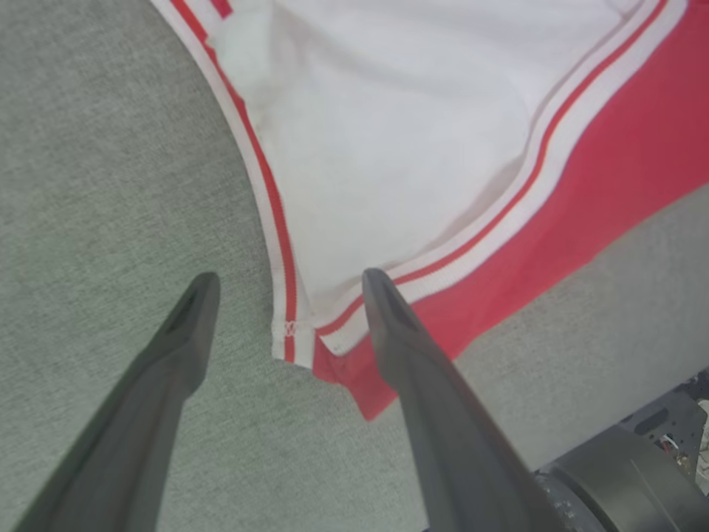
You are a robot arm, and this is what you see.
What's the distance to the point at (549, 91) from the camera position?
0.143 metres
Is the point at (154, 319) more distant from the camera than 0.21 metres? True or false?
false
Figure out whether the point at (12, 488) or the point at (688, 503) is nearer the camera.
the point at (12, 488)
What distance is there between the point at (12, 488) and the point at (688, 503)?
0.481 metres
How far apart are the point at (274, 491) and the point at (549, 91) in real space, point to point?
0.199 metres
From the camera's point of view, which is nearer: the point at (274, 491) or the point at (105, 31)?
the point at (105, 31)
